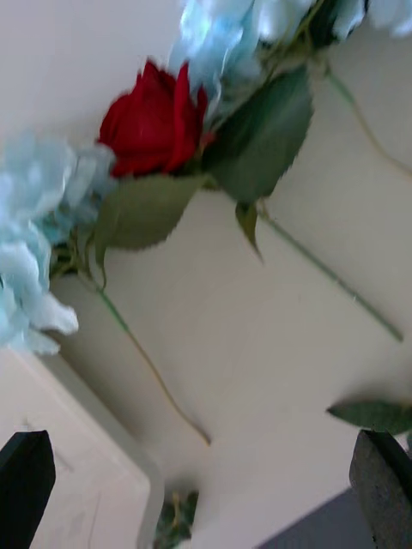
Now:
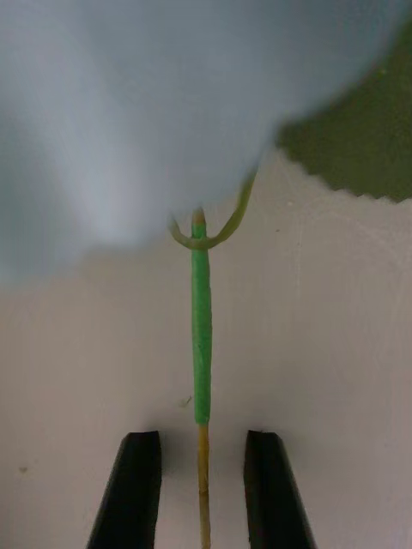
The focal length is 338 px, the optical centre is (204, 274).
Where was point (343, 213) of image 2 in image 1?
[148, 251]
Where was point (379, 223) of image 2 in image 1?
[160, 250]
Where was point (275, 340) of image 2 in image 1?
[145, 296]
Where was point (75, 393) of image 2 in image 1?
[91, 337]
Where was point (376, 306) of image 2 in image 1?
[171, 274]
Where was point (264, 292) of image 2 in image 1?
[135, 283]
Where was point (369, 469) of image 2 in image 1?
[193, 324]
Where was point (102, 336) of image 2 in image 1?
[92, 316]
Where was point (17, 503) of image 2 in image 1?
[89, 379]
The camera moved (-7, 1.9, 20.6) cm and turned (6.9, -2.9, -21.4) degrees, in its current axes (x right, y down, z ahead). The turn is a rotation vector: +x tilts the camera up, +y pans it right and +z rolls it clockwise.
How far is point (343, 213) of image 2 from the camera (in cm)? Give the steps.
Same point in image 1: (148, 251)
Lens distortion: small
Without the rotation = (148, 251) rotated by (-6.9, 2.9, 21.4) degrees = (170, 275)
Disparity in x = 170 − 343 = -173 px
Pixels from centre = 170 − 204 = -34 px
Depth = (focal length × move right − pixels from centre × move ahead) ÷ disparity = (338 × (-7) − (-34) × 20.6) ÷ (-173) = (-2366 − (-700.4)) ÷ (-173) = -1665.6 ÷ (-173) = 9.6 cm
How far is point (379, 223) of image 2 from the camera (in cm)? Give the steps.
Same point in image 1: (160, 250)
Lens distortion: small
Without the rotation = (160, 250) rotated by (-6.9, 2.9, 21.4) degrees = (181, 279)
Disparity in x = 181 − 379 = -198 px
Pixels from centre = 181 − 204 = -23 px
Depth = (focal length × move right − pixels from centre × move ahead) ÷ disparity = (338 × (-7) − (-23) × 20.6) ÷ (-198) = (-2366 − (-473.8)) ÷ (-198) = -1892.2 ÷ (-198) = 9.6 cm
